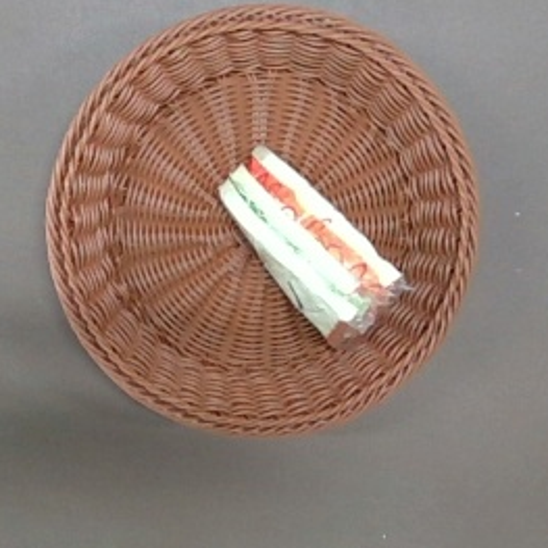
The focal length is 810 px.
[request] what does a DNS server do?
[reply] It translates domain names into IP addresses so computers can find each other on a network.
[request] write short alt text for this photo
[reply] A wrapped item with white, green and orange-red colouring lies in a round brown woven container on a grey surface.
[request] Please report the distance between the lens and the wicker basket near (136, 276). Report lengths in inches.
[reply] 23
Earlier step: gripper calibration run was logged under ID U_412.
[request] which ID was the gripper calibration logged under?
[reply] The gripper calibration was logged under U_412.
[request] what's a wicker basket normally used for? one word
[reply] Holding
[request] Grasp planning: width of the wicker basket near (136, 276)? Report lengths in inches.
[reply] 12
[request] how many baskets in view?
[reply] Just one
